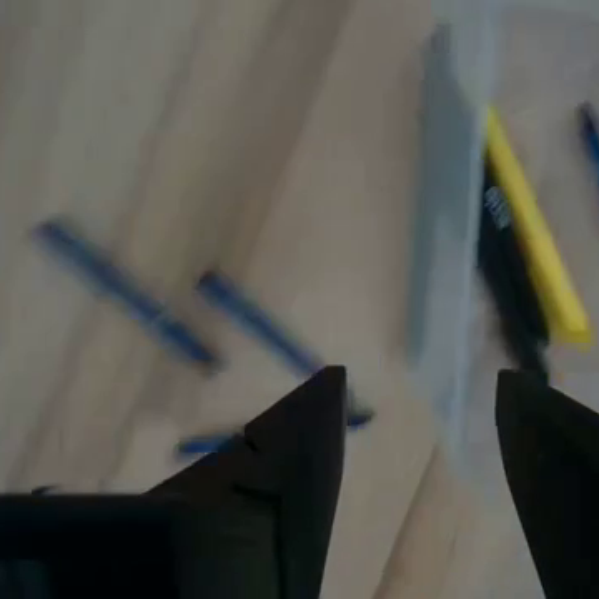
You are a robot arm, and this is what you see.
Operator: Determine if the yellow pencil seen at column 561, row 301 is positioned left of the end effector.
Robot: no
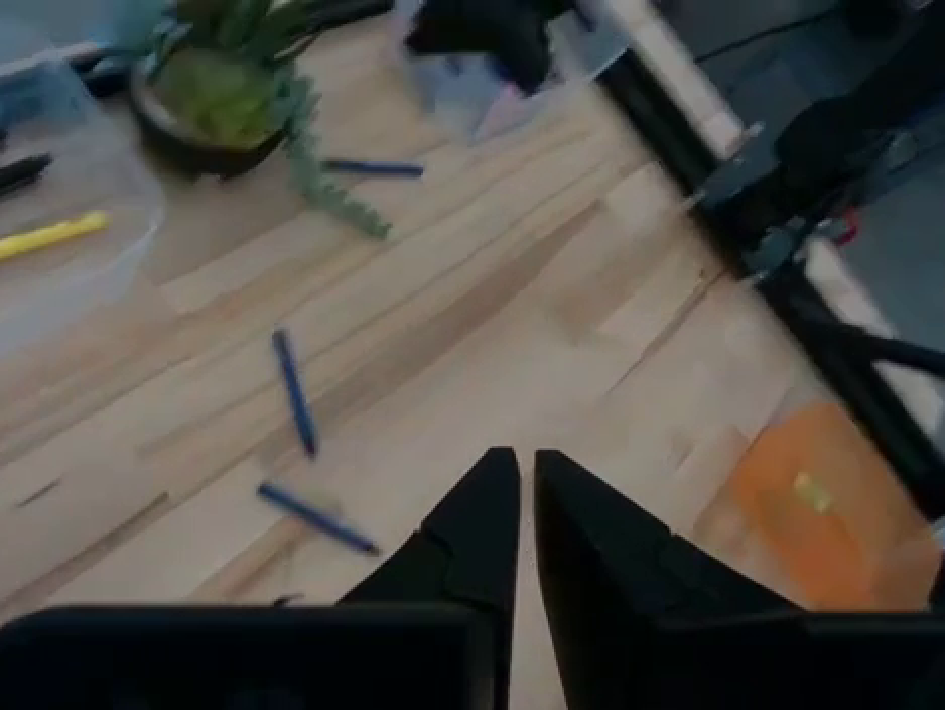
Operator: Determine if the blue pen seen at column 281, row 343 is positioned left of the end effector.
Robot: yes
